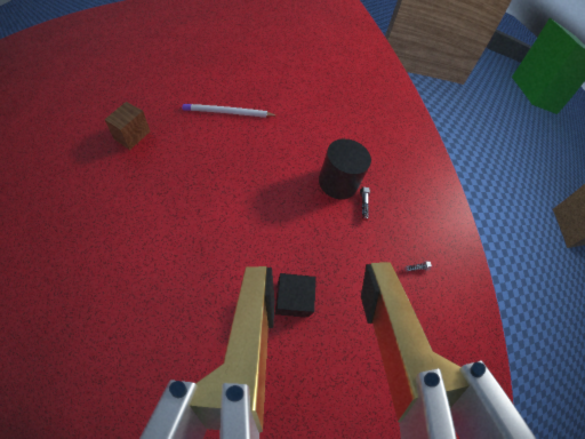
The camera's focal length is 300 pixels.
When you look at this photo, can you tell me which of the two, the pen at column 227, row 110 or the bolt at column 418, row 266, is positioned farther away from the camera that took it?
the pen

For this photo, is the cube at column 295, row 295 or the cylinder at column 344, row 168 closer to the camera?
the cube

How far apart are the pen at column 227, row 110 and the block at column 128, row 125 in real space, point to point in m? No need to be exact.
0.11 metres

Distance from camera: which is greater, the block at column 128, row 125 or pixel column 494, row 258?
pixel column 494, row 258

